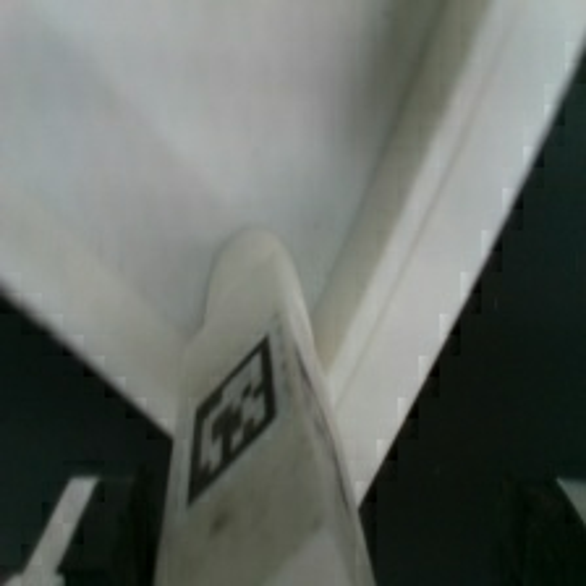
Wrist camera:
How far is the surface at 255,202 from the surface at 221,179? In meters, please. Approximately 0.012 meters
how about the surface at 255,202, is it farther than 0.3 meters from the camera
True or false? False
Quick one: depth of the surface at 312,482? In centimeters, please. Approximately 6.3 centimeters
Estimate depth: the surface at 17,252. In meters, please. Approximately 0.109 meters
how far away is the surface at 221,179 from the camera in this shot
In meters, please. Approximately 0.134 meters
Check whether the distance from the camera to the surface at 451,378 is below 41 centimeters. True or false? True
